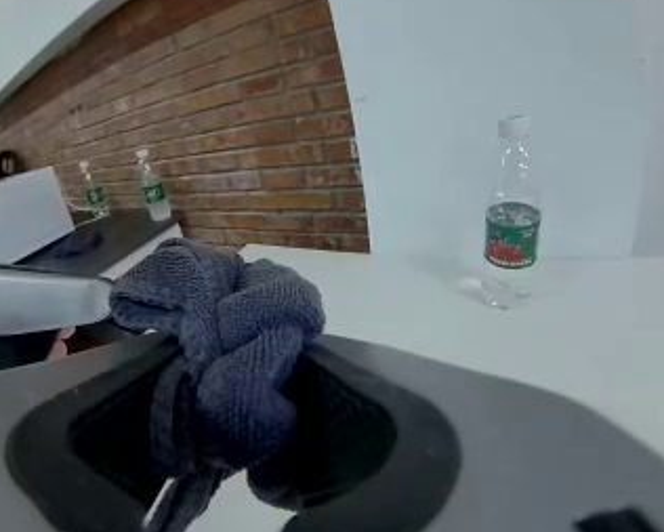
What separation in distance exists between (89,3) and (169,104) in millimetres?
366

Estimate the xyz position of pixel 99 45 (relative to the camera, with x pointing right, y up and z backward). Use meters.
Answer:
(-0.709, 0.671, -0.643)

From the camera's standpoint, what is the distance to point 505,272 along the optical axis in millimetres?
373

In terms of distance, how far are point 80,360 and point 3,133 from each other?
2.201 m

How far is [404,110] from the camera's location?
0.414 m

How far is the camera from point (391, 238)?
530 mm

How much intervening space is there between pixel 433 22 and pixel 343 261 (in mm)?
385

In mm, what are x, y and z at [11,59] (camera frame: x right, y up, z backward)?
(-1206, 727, -621)

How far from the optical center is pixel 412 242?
52.1cm

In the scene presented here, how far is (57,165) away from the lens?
102.6 cm

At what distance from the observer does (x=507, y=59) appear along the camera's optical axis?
0.341m

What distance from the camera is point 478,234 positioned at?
0.477 m

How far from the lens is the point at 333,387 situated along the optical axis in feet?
0.305

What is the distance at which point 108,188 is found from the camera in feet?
3.193

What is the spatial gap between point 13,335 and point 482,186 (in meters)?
0.516

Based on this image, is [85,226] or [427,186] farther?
[85,226]

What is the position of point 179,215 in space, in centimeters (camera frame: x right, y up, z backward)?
(-47.3, 14.3, -91.1)

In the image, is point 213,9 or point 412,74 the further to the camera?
point 213,9

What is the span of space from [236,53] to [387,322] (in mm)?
635

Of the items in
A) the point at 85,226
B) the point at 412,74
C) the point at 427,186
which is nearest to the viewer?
the point at 412,74

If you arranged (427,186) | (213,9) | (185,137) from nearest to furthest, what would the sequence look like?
(427,186)
(213,9)
(185,137)

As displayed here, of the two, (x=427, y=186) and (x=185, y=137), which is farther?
(x=185, y=137)

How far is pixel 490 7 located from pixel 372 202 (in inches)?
12.59
